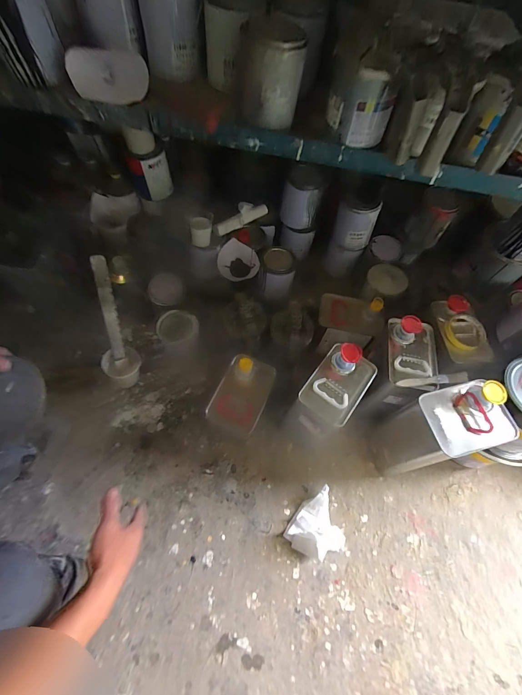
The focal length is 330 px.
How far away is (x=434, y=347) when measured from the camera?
2.393 feet

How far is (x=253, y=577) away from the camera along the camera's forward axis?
0.718 m

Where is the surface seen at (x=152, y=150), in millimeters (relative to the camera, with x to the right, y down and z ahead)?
(-292, -528, 872)

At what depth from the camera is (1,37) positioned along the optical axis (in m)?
0.528

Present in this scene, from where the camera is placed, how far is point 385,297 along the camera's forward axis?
876mm

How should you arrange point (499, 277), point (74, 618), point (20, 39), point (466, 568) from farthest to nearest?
point (499, 277) → point (466, 568) → point (20, 39) → point (74, 618)

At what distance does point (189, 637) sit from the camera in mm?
660

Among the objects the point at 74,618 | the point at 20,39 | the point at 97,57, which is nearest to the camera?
the point at 74,618

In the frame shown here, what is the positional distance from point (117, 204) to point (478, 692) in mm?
1454

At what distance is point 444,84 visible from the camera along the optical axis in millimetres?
475

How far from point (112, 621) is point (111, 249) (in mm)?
903

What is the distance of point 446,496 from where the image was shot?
2.703ft

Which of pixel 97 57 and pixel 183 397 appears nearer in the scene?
pixel 97 57

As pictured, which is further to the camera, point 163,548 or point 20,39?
point 163,548

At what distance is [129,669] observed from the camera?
635mm

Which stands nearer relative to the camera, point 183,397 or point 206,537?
point 206,537

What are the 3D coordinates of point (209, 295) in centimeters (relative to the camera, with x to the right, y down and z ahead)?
(-15.8, -16.1, 99.9)

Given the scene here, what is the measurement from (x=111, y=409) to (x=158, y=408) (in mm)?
123

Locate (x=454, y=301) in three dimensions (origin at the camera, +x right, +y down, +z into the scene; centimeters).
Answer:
(43.0, -10.1, 72.1)

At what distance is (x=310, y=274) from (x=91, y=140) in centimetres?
73.5

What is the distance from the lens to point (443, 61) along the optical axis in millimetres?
463

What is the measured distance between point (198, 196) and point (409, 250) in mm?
685

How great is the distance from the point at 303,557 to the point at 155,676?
14.14 inches
